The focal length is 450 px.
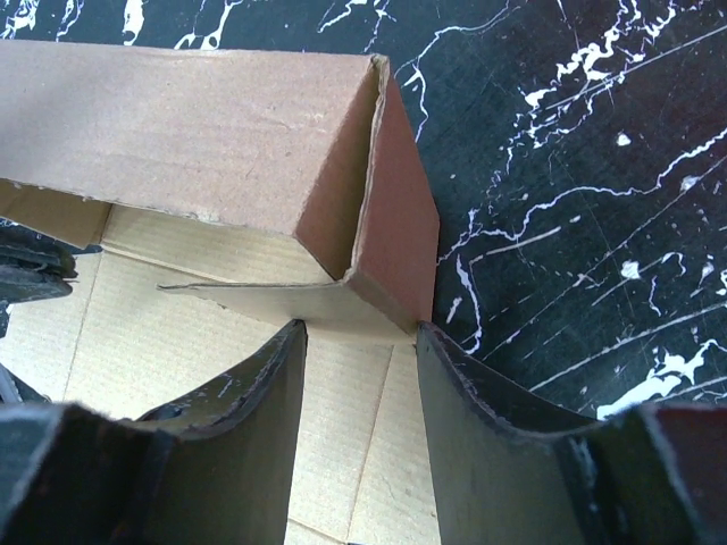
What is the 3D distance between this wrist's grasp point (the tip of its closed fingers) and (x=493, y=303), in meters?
0.056

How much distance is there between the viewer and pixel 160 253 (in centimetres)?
22.4

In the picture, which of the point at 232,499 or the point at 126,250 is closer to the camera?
the point at 232,499

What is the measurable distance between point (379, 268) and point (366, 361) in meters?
0.088

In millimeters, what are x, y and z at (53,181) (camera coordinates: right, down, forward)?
(-80, -24, 112)

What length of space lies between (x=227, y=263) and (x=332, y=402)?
0.080 m

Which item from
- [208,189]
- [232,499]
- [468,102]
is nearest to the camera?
[232,499]

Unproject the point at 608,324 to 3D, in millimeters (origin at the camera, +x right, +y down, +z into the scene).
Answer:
(86, 17, 159)

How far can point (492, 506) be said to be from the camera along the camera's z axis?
0.066 m

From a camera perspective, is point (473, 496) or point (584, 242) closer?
point (473, 496)

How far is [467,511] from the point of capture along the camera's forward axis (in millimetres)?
81

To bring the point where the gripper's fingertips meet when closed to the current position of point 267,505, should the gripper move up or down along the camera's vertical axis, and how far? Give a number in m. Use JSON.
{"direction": "down", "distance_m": 0.028}

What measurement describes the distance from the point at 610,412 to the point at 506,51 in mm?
146

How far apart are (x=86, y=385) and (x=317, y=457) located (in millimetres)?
137

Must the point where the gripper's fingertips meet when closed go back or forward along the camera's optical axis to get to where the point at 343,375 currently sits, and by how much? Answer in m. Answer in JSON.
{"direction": "forward", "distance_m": 0.039}

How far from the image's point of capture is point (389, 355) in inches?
7.21

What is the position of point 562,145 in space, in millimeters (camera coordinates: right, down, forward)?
(75, -51, 170)

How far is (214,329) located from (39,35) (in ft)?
0.769

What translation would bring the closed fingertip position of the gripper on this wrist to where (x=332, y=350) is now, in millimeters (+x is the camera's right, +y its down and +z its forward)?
(-14, 12, 43)

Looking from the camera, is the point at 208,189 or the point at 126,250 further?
the point at 126,250

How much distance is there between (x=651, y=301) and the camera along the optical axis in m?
0.155

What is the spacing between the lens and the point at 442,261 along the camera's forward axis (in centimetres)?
18.1

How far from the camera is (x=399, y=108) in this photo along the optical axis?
11.1 centimetres

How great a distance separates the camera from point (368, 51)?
7.96 inches

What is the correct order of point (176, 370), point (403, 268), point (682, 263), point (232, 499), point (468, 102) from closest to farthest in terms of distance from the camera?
1. point (232, 499)
2. point (403, 268)
3. point (682, 263)
4. point (468, 102)
5. point (176, 370)

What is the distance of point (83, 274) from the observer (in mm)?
243
